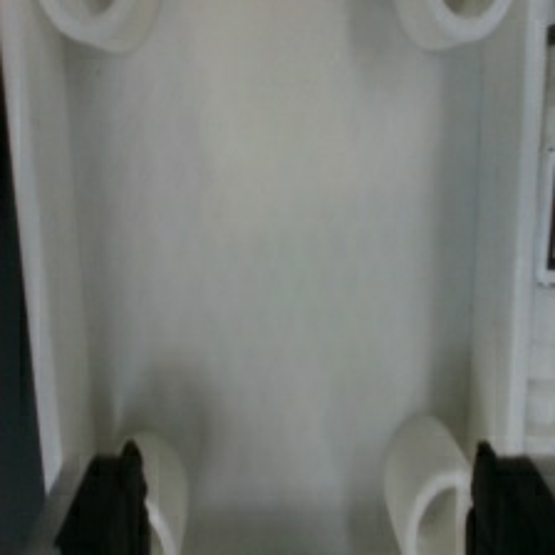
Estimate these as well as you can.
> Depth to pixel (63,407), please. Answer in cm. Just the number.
13.9
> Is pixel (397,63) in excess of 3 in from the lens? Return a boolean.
true
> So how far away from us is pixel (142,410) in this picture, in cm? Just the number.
16.0
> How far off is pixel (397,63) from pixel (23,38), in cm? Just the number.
12.9
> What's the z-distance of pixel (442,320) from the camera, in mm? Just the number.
165
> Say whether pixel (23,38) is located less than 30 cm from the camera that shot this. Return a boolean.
true
